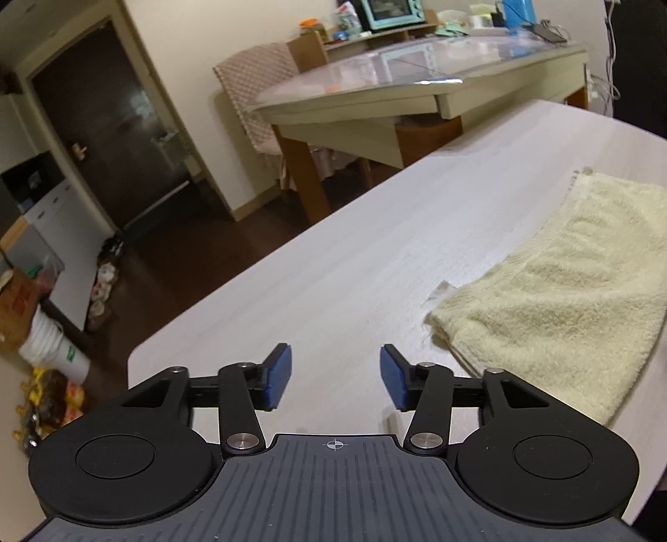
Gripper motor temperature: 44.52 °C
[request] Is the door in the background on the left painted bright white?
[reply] No, the door in the background on the left is dark brown.
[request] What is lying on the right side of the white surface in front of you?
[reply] It is a pale yellow towel.
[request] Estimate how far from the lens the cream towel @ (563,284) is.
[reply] Depth: 0.193 m.
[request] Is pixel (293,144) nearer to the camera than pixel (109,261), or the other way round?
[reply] I'd say pixel (293,144).
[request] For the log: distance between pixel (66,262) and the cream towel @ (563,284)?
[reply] ~2.488 m
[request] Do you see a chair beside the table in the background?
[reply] Yes, there is a chair beside the table in the background.
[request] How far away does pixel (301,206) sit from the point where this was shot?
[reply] Depth: 1.758 m.
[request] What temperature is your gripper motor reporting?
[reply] My gripper motor is reporting 44.52 °C.
